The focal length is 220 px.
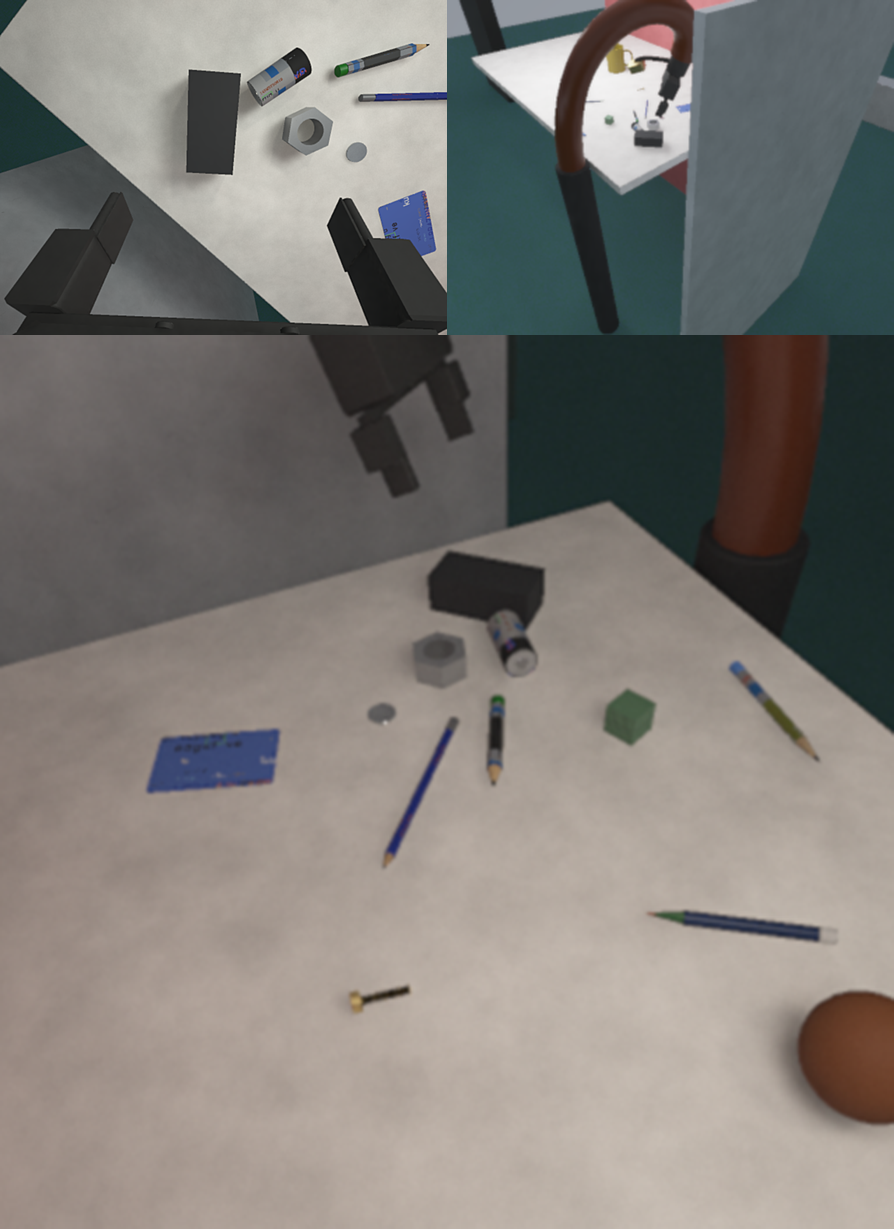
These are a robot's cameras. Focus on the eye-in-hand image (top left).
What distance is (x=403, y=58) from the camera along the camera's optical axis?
0.206 meters

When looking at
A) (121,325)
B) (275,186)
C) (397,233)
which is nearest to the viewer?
(121,325)

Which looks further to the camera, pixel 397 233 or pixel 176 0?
pixel 397 233

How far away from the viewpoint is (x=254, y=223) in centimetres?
25.3

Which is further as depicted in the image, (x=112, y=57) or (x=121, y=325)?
(x=112, y=57)

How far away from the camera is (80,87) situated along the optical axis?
209 millimetres

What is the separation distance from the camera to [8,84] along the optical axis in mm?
984

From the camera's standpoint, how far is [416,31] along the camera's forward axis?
8.08 inches

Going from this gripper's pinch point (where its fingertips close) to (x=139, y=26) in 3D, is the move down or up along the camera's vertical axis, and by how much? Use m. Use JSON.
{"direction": "up", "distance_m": 0.145}

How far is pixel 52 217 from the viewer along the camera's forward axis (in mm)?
428

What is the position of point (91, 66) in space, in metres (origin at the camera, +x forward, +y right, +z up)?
(0.204, -0.119, 0.092)

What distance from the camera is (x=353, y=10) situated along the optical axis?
199 mm

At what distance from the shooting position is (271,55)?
0.207 m

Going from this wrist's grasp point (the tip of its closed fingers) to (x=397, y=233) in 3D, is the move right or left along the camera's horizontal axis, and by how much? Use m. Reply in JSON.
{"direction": "right", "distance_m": 0.201}

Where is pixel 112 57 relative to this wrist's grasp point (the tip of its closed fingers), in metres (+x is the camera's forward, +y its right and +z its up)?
(0.090, -0.103, 0.120)

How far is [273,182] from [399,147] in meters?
0.135

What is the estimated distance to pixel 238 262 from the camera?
0.876ft

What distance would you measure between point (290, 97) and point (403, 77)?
0.109 metres

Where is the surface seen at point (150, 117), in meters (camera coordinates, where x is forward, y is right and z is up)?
(0.218, -0.071, 0.048)

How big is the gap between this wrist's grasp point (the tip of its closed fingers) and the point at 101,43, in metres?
0.193

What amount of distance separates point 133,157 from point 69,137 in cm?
104.7

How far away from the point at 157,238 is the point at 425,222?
57.7cm

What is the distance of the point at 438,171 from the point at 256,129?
0.674 ft

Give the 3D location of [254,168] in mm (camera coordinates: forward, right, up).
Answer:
(236, 33, -2)

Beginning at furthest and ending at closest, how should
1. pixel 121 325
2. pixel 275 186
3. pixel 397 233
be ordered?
1. pixel 397 233
2. pixel 275 186
3. pixel 121 325

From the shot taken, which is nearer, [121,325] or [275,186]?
[121,325]

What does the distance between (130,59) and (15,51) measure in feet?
0.327
